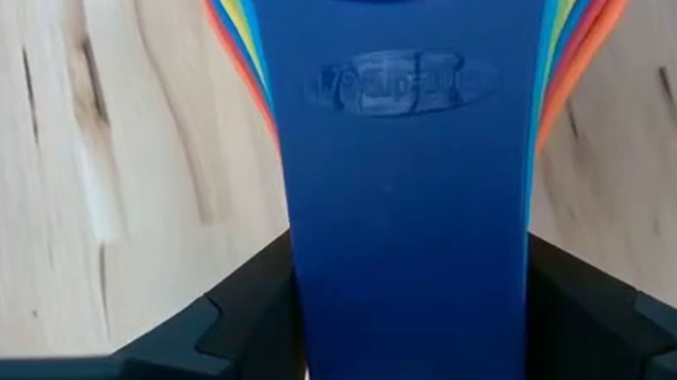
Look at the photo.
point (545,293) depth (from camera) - 0.082 m
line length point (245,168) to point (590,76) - 0.100 m
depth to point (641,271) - 0.144 m
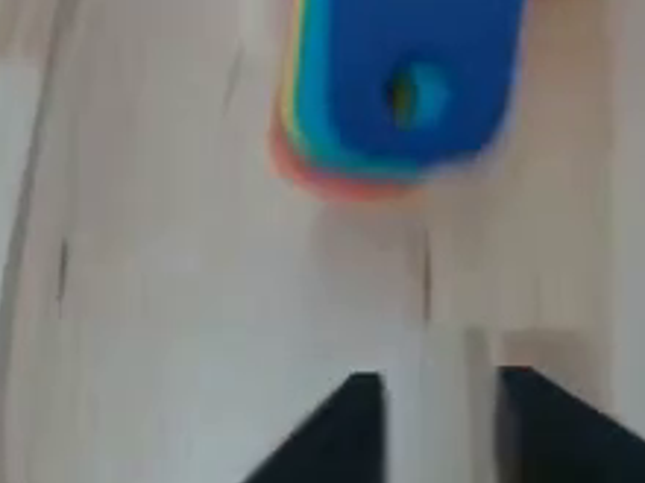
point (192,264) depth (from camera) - 0.206 m
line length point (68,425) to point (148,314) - 0.028 m
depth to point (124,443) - 0.195 m
